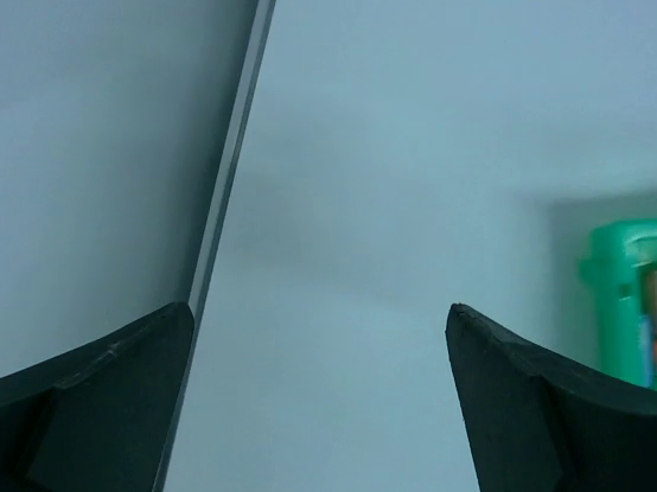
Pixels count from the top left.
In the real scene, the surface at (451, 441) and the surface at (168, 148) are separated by 0.33 meters, point to point.
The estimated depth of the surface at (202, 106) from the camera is 0.40 meters.
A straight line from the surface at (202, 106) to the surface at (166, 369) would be 0.32 meters long.
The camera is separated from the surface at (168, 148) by 0.40 meters.
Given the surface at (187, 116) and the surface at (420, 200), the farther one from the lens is the surface at (187, 116).
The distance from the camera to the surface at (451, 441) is 0.34 meters.
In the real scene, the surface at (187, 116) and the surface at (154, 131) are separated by 0.04 meters, point to point.
